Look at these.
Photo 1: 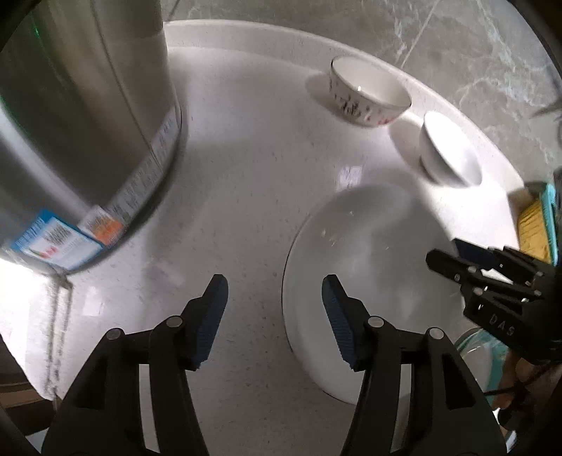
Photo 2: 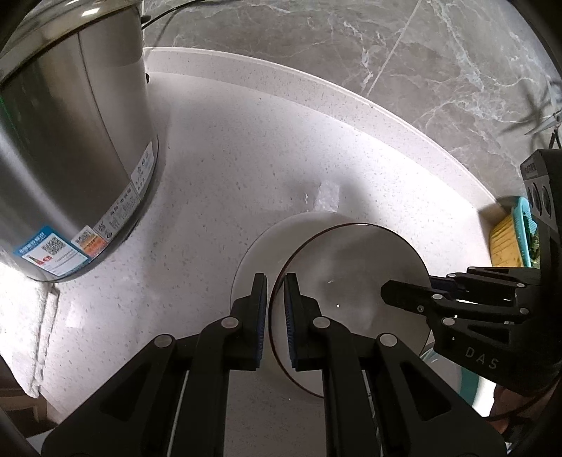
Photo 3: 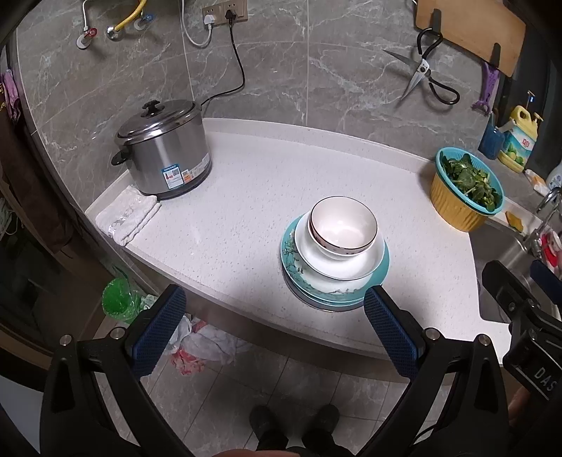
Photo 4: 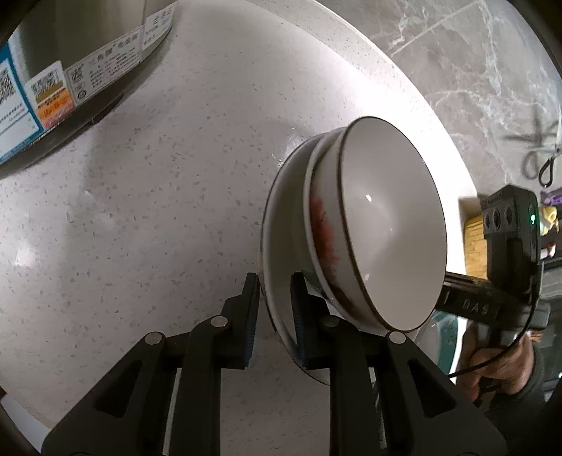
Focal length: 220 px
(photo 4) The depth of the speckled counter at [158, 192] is 9.5 centimeters.
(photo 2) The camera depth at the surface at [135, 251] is 17.1 centimeters.
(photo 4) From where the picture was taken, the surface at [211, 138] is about 11.3 centimeters away.
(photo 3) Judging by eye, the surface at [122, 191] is 53.7 centimeters from the camera.
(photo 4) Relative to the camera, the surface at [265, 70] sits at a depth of 15.3 centimeters.
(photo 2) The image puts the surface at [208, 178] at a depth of 22.5 centimeters.
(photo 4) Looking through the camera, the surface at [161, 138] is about 9.9 centimeters away.
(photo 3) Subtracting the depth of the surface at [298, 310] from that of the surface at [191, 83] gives 35.2 centimeters.
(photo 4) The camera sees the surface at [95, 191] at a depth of 7.8 centimeters.
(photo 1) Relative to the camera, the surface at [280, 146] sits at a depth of 21.9 centimeters.
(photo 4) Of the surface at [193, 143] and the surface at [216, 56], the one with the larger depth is the surface at [216, 56].
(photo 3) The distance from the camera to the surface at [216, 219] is 48.3 centimeters.
